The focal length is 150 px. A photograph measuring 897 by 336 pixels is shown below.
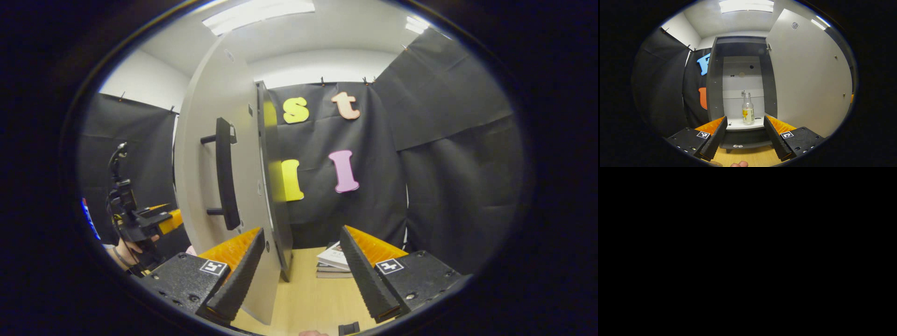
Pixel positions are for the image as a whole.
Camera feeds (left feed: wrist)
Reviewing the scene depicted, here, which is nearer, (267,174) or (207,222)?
(207,222)

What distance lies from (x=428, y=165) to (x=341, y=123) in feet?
2.079

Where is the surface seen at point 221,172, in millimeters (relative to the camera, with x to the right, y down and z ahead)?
(-81, 1, 138)

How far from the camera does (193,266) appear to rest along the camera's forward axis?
0.056m

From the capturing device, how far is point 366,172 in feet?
2.905

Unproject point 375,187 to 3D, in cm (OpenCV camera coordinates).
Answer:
(48.0, 11.1, 85.9)

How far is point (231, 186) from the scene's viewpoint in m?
0.160

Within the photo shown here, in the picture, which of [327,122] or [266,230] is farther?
[327,122]

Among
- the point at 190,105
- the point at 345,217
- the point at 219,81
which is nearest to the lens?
the point at 190,105

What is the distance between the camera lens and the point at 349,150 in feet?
2.971

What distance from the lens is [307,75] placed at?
1053 millimetres

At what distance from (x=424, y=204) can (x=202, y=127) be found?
98.4cm

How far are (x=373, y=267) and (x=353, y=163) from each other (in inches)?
34.70

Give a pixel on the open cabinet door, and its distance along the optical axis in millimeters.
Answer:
(205,154), 156 millimeters

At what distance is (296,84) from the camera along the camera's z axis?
1.052m

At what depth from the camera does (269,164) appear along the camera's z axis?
0.475 m

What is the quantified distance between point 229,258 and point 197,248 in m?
0.061

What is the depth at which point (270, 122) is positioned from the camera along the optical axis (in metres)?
0.573
